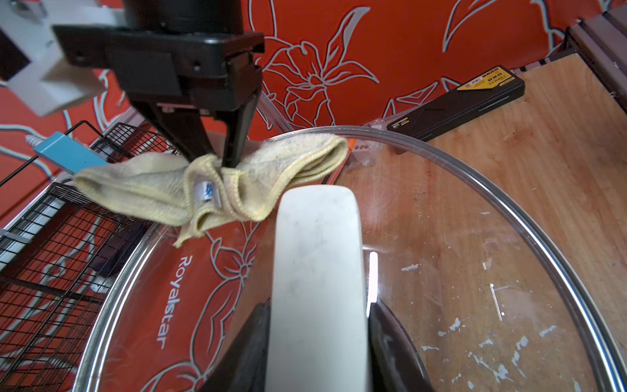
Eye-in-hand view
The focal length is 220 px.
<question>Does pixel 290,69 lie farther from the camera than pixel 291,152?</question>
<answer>yes</answer>
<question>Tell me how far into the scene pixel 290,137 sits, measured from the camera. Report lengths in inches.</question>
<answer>7.2 inches</answer>
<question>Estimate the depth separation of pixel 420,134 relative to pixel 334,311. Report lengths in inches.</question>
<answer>15.5 inches</answer>
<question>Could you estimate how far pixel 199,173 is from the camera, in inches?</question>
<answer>5.7 inches</answer>
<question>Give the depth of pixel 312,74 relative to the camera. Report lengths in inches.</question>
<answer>25.3 inches</answer>
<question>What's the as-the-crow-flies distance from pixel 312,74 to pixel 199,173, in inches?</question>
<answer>23.1 inches</answer>
